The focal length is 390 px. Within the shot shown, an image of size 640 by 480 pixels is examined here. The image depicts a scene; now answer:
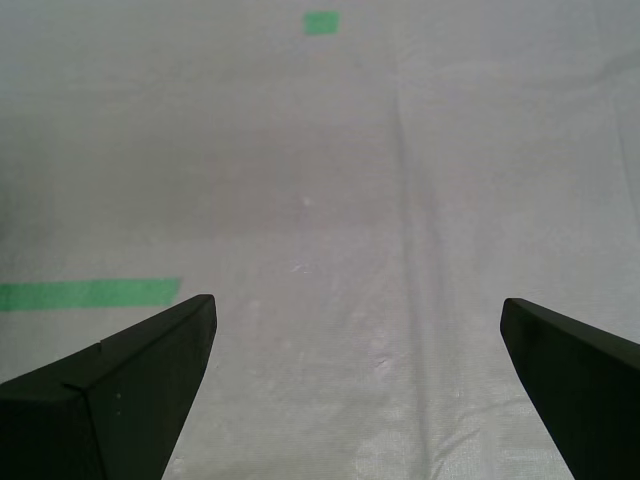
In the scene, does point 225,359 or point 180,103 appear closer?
point 225,359

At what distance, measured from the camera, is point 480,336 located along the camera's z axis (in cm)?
27.1

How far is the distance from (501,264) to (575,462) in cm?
21.8

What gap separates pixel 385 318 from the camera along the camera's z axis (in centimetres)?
27.1

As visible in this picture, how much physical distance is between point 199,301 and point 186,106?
24.4 cm

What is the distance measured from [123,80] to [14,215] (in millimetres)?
128

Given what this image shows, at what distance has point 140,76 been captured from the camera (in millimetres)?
301

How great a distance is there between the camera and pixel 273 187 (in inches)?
11.26

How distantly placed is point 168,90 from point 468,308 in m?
0.280

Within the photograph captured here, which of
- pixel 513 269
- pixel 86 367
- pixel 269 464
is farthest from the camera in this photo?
pixel 513 269

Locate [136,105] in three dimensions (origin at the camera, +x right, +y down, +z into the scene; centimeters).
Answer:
(-14.7, -10.5, 29.6)

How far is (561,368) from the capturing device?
0.272 feet

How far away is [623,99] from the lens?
0.311m

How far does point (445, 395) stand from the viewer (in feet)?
0.859

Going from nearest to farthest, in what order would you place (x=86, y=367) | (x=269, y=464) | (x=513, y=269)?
1. (x=86, y=367)
2. (x=269, y=464)
3. (x=513, y=269)

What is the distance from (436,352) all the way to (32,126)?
343 millimetres

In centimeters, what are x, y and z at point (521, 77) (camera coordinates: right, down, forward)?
(15.9, -13.4, 31.2)

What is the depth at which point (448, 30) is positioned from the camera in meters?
0.319

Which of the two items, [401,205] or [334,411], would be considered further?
[401,205]

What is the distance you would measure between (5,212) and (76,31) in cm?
15.5

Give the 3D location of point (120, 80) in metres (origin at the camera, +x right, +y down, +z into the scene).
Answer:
(-0.162, -0.127, 0.300)

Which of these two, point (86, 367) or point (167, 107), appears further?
point (167, 107)

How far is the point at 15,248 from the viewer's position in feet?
0.886
